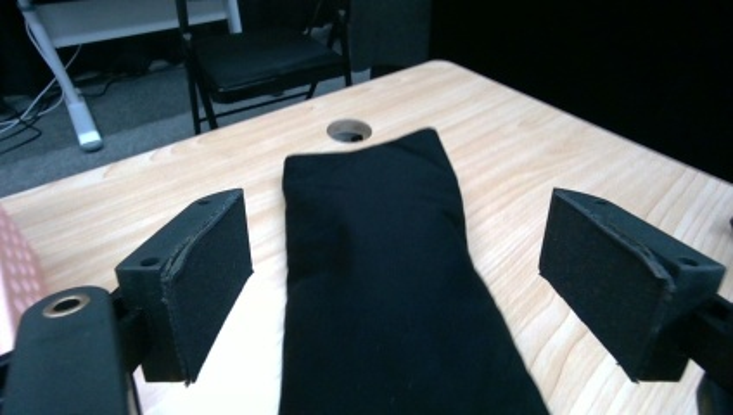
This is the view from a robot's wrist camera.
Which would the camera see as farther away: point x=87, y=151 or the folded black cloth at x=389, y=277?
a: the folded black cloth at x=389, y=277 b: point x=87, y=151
b: point x=87, y=151
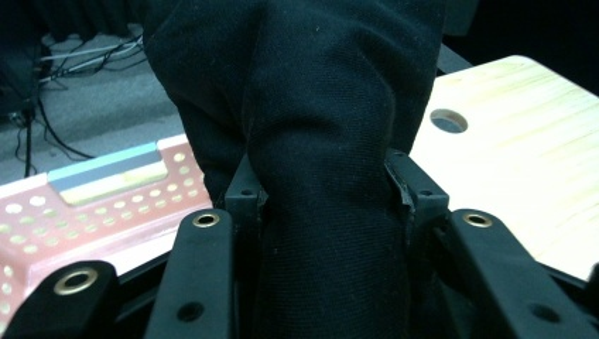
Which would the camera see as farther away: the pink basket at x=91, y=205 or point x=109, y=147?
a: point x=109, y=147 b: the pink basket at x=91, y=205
a: point x=109, y=147
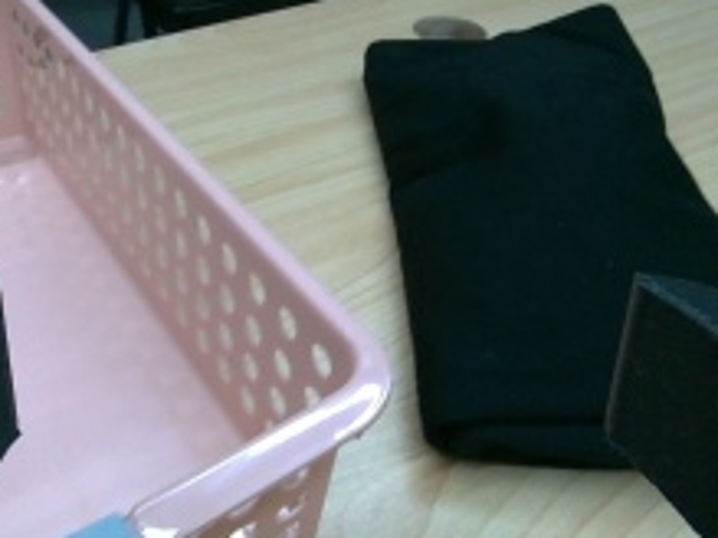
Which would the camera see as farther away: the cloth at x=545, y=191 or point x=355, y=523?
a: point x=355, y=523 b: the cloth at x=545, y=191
b: the cloth at x=545, y=191
